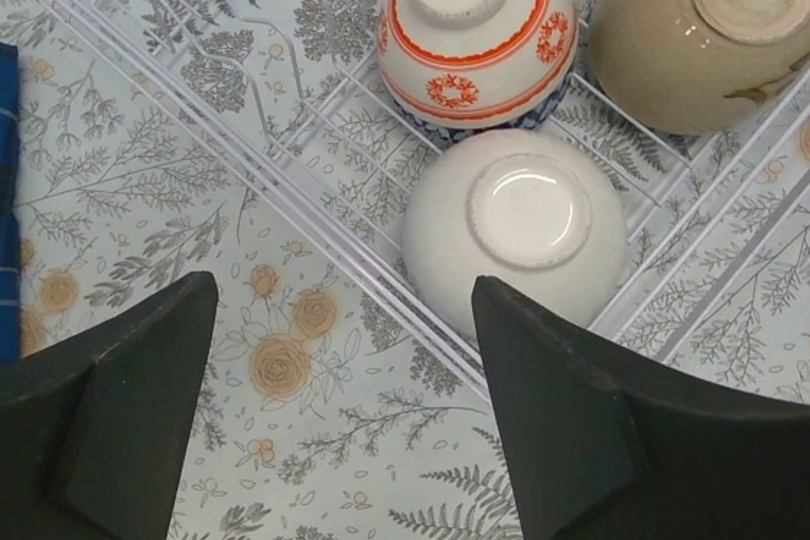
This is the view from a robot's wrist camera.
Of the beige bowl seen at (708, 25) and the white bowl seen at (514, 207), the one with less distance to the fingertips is the white bowl.
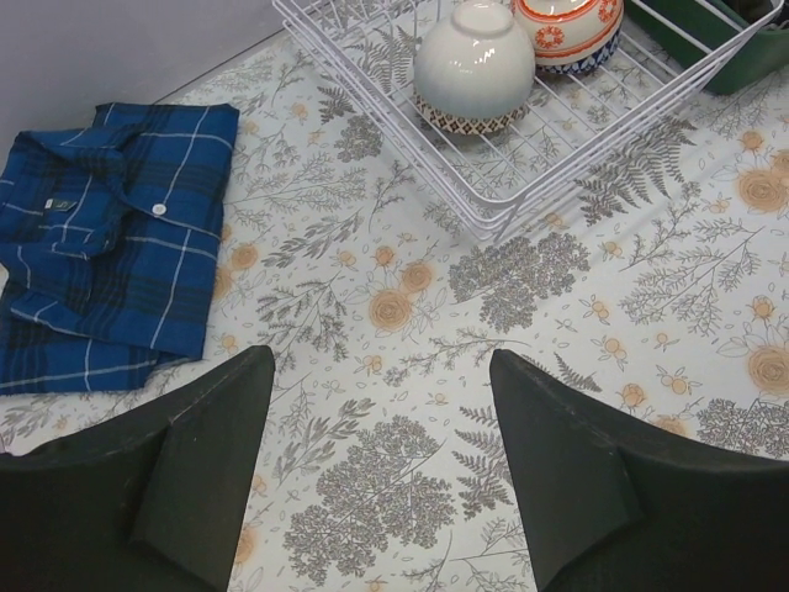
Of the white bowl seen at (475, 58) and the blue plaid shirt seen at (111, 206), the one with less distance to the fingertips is the white bowl.
